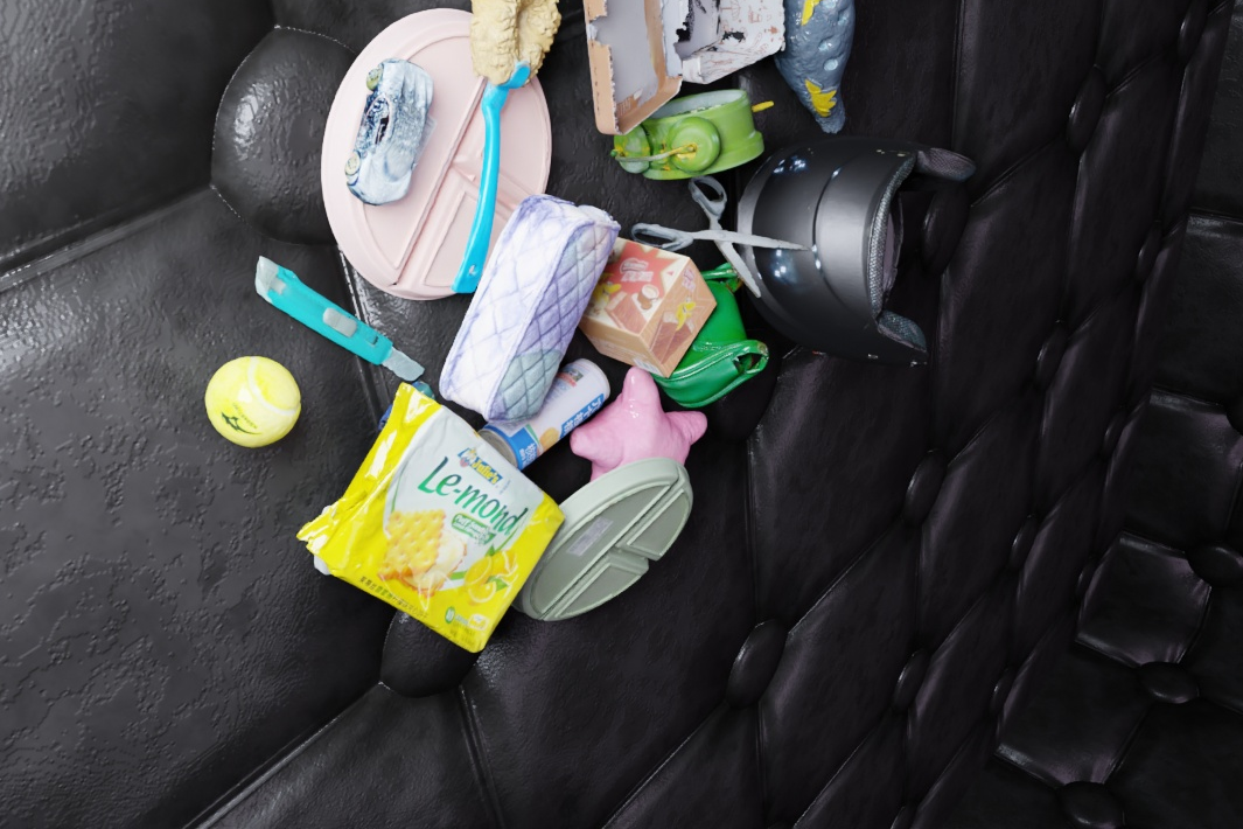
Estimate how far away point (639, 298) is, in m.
1.000
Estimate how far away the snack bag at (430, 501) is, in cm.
91.5
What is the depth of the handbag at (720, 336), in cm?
108.2
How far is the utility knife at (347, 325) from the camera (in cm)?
83.9
